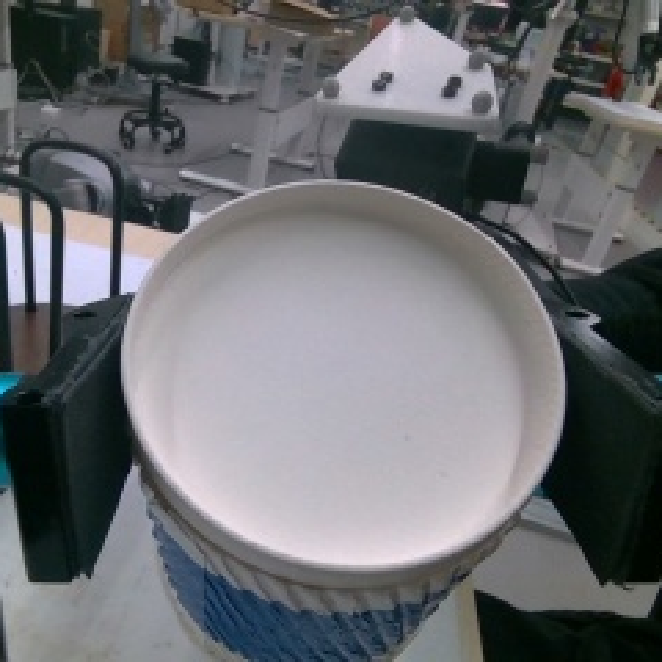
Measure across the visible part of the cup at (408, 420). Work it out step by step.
Physical size ≈ 5.8 cm
Endpoints: (131, 420), (561, 420)
Apparent size = 561 - 131 = 430 px
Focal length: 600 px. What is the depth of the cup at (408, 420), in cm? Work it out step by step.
Distance from the camera = focal length × physical size / apparent size = 600 × 5.8 / 430 = 8.1 cm
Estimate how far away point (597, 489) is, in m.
0.082
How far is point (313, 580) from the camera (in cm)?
7.4
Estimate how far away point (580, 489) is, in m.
0.085
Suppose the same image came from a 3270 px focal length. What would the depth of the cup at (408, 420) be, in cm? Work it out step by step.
Distance from the camera = focal length × physical size / apparent size = 3270 × 5.8 / 430 = 44.1 cm
